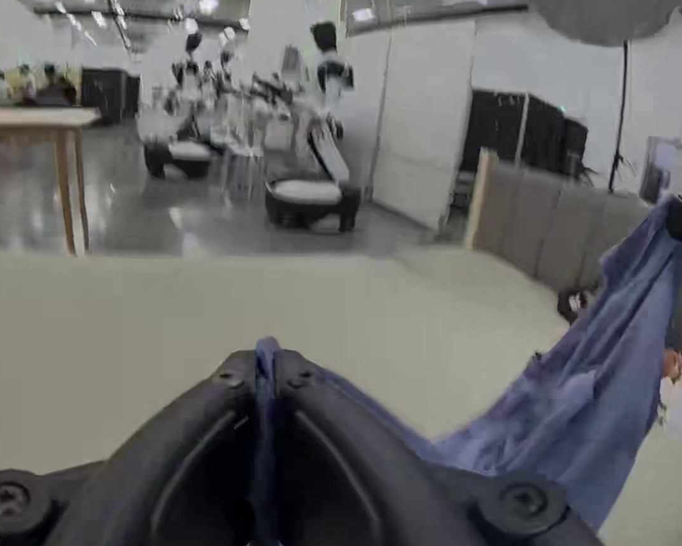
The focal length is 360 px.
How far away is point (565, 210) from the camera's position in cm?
99.9

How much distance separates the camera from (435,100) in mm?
2754

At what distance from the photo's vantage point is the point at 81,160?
1.66 metres

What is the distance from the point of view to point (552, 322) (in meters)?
0.91

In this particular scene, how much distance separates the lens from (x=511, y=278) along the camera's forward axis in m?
1.14

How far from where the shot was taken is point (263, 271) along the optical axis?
926 millimetres

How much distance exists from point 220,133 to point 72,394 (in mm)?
4573

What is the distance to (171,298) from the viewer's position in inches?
27.90

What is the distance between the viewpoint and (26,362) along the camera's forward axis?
414 mm

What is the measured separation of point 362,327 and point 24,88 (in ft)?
21.18

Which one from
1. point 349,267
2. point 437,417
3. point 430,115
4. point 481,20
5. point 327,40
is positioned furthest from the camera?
point 481,20

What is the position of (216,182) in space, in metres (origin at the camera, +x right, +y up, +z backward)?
(-1.297, 0.940, -3.512)

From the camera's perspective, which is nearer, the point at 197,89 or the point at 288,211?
the point at 288,211

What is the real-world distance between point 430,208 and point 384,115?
104.7 centimetres

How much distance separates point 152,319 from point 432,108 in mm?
2856

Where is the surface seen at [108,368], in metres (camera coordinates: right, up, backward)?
(-0.355, -0.170, -0.481)

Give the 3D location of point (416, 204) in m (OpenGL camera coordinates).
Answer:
(0.684, 0.587, -3.168)

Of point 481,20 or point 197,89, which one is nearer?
point 197,89

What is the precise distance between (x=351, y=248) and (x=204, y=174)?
76.60 inches

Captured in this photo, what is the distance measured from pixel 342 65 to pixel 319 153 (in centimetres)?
66.2

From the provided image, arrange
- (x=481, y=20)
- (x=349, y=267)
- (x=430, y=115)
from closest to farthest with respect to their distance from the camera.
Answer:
1. (x=349, y=267)
2. (x=430, y=115)
3. (x=481, y=20)

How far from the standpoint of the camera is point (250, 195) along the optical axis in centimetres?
324.7

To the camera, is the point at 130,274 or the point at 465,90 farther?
the point at 465,90
